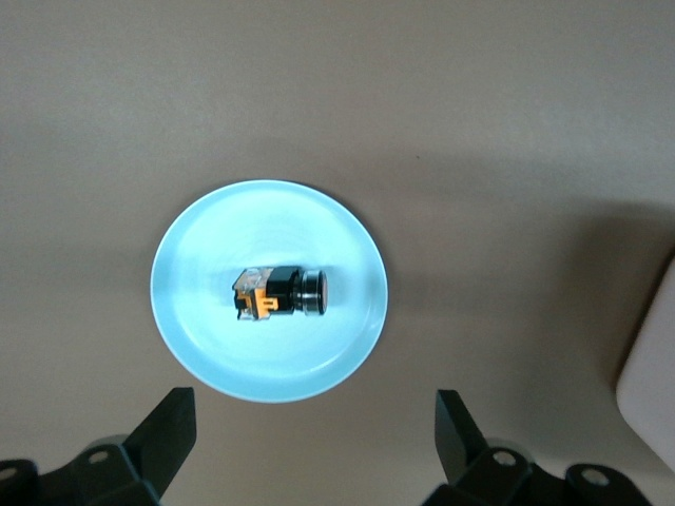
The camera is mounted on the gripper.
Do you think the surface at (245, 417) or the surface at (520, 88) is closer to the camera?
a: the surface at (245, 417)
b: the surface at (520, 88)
b
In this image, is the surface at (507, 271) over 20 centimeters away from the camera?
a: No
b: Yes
b
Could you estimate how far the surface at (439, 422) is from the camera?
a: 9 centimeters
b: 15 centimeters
b
